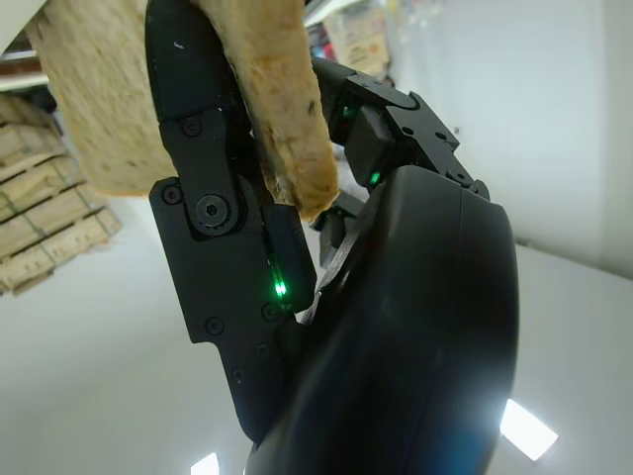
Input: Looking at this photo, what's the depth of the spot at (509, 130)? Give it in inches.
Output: approximately 82.4 inches
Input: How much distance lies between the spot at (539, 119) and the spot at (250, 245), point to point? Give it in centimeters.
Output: approximately 245.0 centimeters
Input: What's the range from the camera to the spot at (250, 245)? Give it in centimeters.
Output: approximately 7.7 centimeters
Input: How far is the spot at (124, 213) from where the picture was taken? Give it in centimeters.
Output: approximately 276.4 centimeters
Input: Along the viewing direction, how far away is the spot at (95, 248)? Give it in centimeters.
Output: approximately 274.5 centimeters
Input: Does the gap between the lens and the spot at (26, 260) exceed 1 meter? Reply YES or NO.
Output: YES
